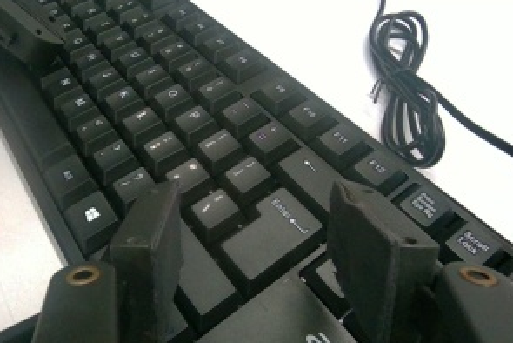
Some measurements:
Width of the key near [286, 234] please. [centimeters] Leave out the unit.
1.9
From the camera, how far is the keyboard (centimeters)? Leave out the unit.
17.3
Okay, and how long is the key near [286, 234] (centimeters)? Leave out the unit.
3.6
